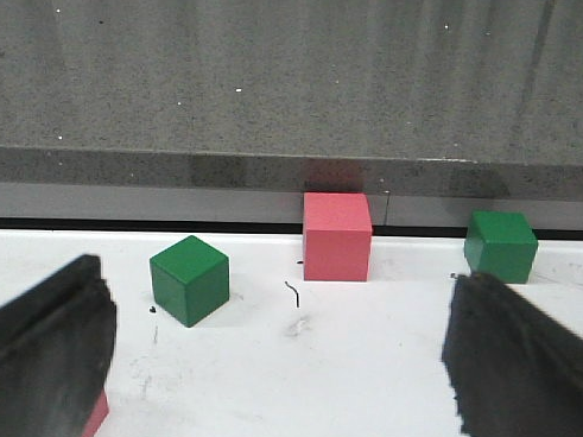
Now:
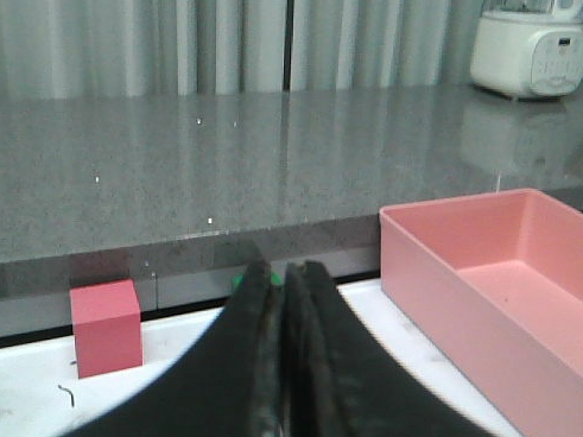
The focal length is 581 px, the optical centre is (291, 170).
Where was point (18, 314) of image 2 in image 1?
[254, 205]
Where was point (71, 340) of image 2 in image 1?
[299, 239]
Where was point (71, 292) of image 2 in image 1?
[306, 195]
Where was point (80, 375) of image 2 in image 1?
[305, 277]
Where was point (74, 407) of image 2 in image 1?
[298, 308]
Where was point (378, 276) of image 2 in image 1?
out of view
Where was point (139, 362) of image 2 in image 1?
[363, 278]
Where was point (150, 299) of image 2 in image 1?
[379, 215]
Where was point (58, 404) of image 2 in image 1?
[284, 300]
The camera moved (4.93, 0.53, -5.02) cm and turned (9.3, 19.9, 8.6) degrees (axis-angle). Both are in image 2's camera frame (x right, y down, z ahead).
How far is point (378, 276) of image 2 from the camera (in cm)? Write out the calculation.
Same point in image 1: out of view, so can't triangulate
Estimated depth ≈ 74.3 cm
